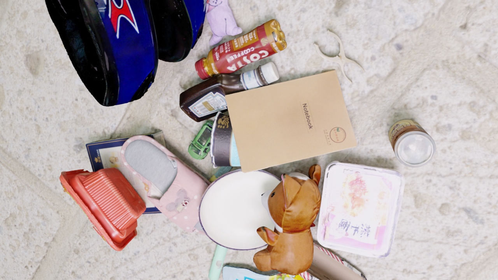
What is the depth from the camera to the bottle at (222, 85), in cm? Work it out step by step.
Opposite edges: (182, 110), (275, 64)
Real span parallel to the image plane ≈ 19.7 cm
Span in pixels = √((275 - 182)² + (110 - 64)²) = 104 px
Focal length ≈ 360 px
Depth = focal length × real span / span in pixels = 360 × 19.7 / 104 = 68.2 cm
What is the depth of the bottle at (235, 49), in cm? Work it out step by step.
Opposite edges: (197, 73), (283, 31)
Real span parallel to the image plane ≈ 17.9 cm
Span in pixels = √((283 - 197)² + (73 - 31)²) = 96 px
Depth = focal length × real span / span in pixels = 360 × 17.9 / 96 = 67.1 cm
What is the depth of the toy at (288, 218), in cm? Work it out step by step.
Opposite edges: (311, 166), (295, 275)
Real span parallel to the image plane ≈ 20.4 cm
Span in pixels = √((311 - 295)² + (275 - 166)²) = 110 px
Depth = focal length × real span / span in pixels = 360 × 20.4 / 110 = 66.8 cm
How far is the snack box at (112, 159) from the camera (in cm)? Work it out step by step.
Opposite edges: (146, 134), (146, 213)
Real span parallel to the image plane ≈ 18.0 cm
Span in pixels = 213 - 134 = 79 px
Depth = focal length × real span / span in pixels = 360 × 18.0 / 79 = 82.0 cm
